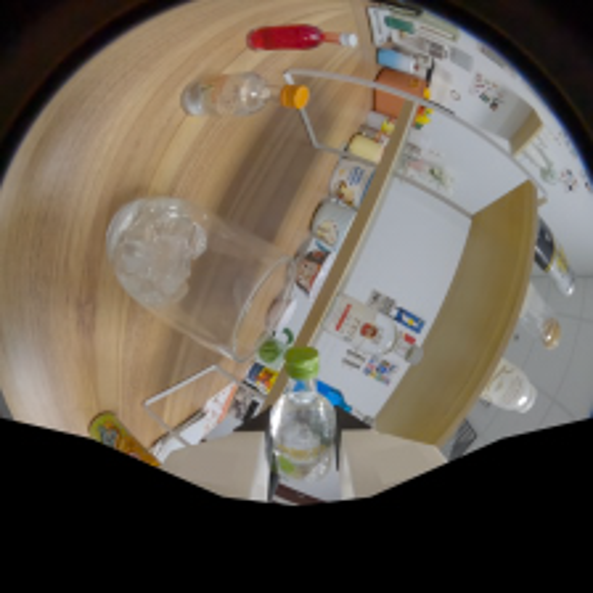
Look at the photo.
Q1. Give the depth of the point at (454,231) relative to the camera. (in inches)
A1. 66.8 inches

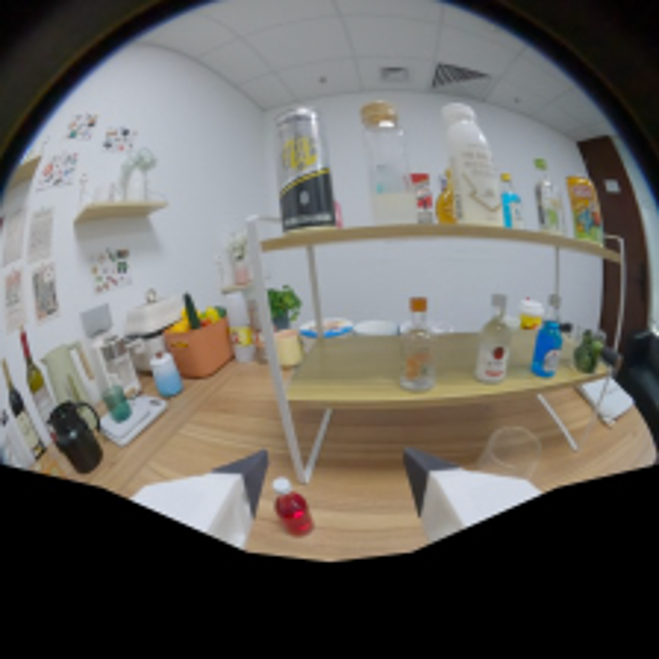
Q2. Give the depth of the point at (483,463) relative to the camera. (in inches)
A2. 7.3 inches

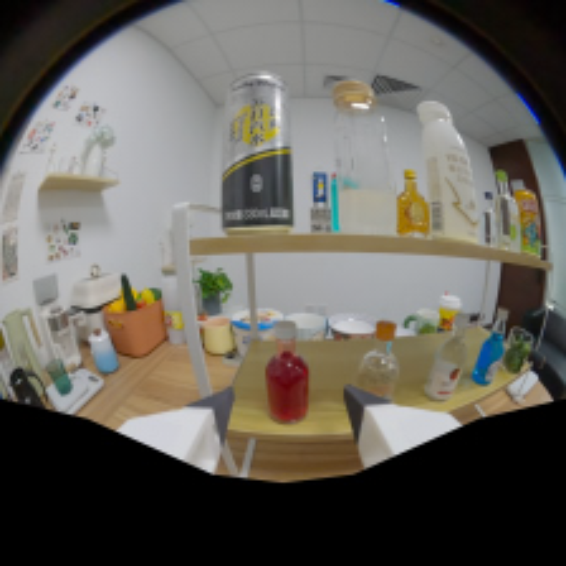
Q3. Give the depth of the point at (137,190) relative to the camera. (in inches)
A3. 36.1 inches

